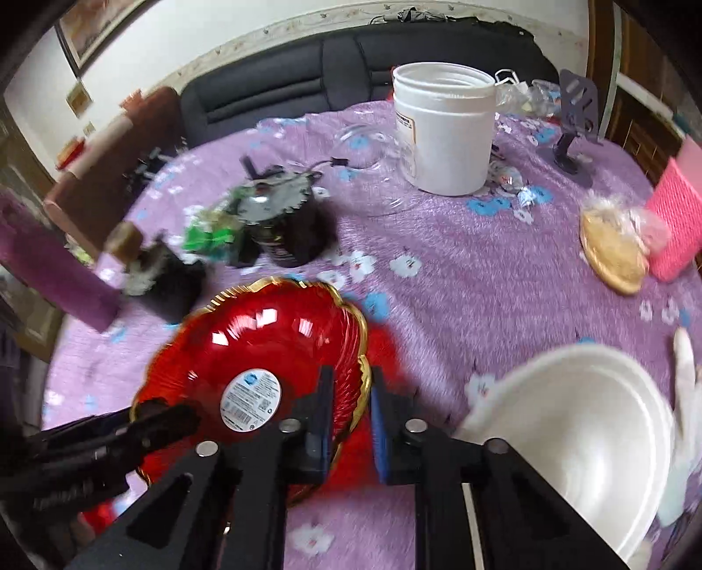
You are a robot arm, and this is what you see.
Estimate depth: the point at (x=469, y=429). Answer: approximately 0.095 m
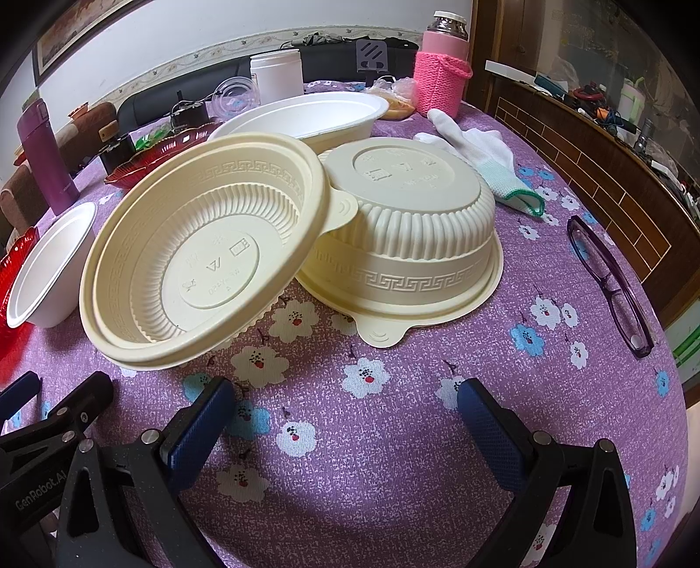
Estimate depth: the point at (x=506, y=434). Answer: approximately 0.066 m
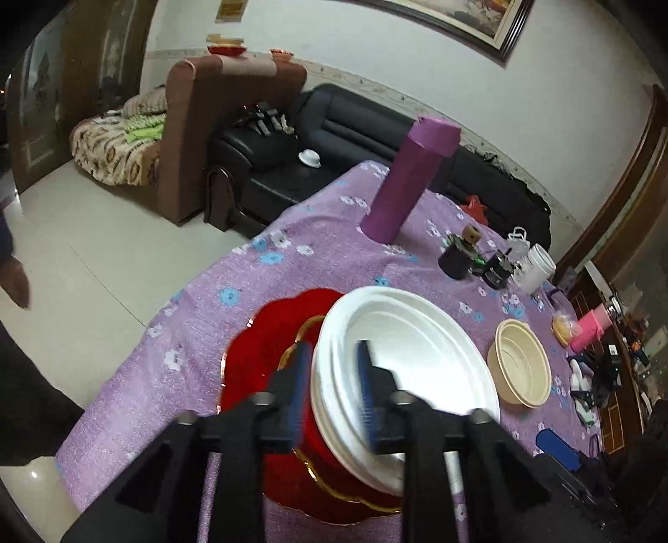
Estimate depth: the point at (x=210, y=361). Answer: approximately 0.191 m
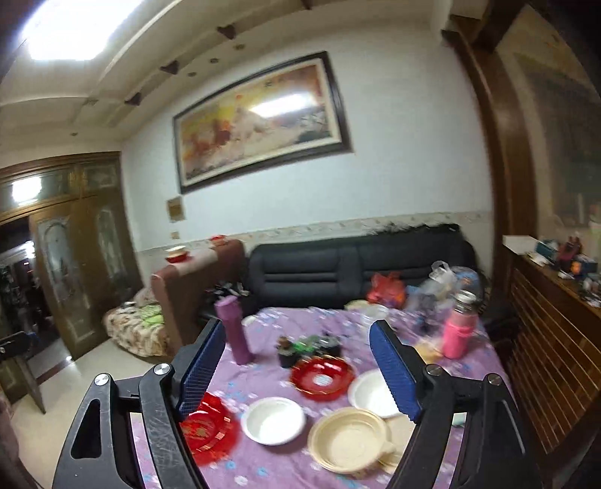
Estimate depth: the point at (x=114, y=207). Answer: approximately 2.509 m
